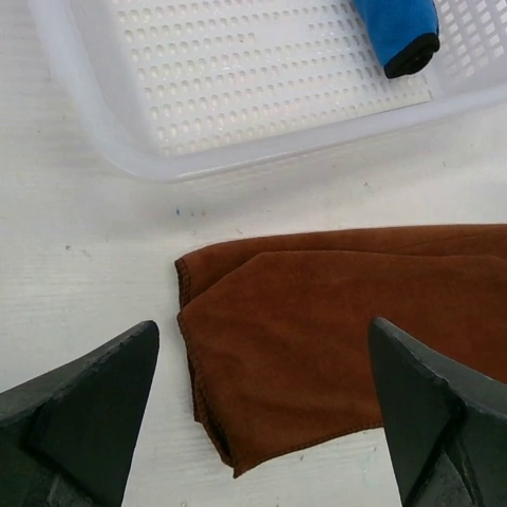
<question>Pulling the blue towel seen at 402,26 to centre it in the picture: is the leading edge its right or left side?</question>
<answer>left</answer>
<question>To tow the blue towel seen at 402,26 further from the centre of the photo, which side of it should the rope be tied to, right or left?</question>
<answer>right</answer>
